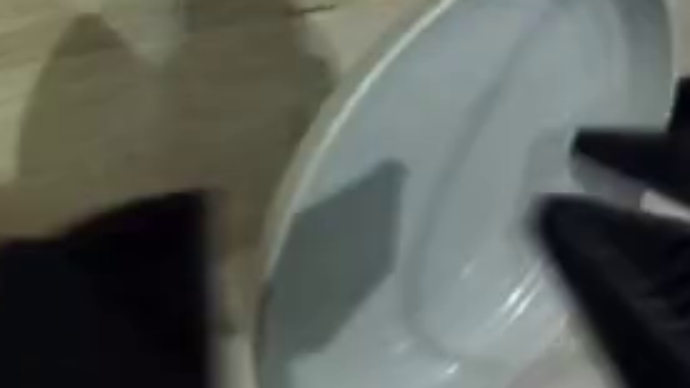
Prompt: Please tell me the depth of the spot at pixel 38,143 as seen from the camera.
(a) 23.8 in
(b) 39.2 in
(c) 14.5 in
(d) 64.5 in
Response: (c)

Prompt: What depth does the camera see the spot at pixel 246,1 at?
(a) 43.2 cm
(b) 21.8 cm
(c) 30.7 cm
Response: (a)

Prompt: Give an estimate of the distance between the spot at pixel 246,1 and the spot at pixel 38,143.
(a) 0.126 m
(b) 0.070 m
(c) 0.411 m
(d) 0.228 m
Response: (a)

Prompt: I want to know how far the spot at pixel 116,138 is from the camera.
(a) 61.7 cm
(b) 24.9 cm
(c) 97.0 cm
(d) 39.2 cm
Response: (d)

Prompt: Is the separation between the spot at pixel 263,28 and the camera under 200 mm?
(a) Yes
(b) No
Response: (b)

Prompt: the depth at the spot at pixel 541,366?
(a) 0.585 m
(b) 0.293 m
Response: (a)

